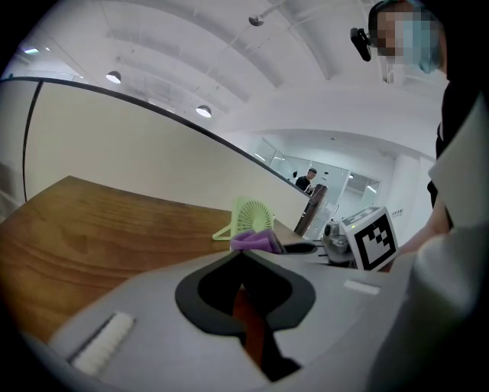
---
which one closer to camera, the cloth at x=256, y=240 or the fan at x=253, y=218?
Going with the cloth.
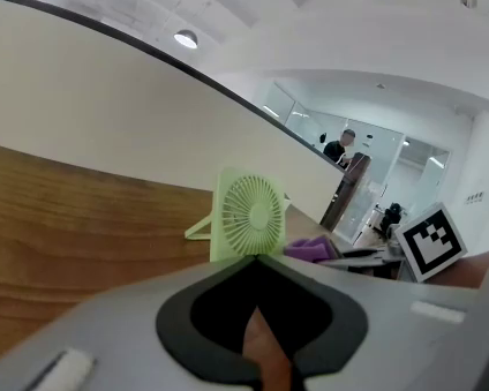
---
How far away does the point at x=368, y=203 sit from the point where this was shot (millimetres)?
2938 millimeters or so.
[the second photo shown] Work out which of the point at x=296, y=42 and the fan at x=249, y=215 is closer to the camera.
The closer one is the fan at x=249, y=215.
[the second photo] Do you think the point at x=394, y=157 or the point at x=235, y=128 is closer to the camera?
The nearer one is the point at x=235, y=128.
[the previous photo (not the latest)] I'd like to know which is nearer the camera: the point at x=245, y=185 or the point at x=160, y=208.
I'd say the point at x=160, y=208.
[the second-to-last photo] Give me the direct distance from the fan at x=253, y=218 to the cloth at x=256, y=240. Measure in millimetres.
approx 79 millimeters
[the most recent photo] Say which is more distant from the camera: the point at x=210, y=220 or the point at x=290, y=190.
That would be the point at x=290, y=190.
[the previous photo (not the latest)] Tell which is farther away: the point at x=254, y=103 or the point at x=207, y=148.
The point at x=254, y=103, it's more distant.
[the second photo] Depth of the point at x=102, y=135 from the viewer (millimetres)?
Somewhere near 279 millimeters.
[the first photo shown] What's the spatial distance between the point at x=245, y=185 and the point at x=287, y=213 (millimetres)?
My estimate is 522 millimeters.
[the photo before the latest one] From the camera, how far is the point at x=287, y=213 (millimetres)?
That's 881 millimeters.
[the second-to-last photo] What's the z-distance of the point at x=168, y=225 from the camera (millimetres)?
I'd estimate 251 millimeters.
